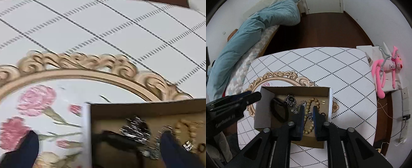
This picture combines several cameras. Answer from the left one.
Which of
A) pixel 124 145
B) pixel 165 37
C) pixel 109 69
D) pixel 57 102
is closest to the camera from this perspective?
pixel 124 145

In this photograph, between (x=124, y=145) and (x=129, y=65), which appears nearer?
(x=124, y=145)

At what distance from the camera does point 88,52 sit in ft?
0.826

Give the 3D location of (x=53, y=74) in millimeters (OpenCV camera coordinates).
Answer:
(-61, -12, 235)

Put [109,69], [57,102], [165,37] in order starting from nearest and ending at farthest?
[57,102] → [109,69] → [165,37]

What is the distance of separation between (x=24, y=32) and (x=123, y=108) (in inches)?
6.89

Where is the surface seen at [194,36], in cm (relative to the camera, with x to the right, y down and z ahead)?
(15.6, -8.1, 29.2)

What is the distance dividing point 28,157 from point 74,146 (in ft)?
0.399

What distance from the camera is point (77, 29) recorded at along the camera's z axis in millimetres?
261

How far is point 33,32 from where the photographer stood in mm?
249

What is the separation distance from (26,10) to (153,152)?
26.8cm

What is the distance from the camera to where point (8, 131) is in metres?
0.204

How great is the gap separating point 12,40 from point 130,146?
0.670 feet

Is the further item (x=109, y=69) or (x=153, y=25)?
(x=153, y=25)

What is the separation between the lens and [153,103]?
17.0 centimetres

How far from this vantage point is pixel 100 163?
206 mm

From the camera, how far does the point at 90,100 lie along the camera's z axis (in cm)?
23.1

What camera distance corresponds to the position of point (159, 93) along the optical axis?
0.248 meters

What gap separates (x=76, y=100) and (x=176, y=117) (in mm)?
130

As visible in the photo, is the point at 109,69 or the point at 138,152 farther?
the point at 109,69

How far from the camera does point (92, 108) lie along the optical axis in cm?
17.0

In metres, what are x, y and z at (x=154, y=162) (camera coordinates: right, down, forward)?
(0.063, 0.096, 0.216)

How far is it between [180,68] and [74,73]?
5.97 inches
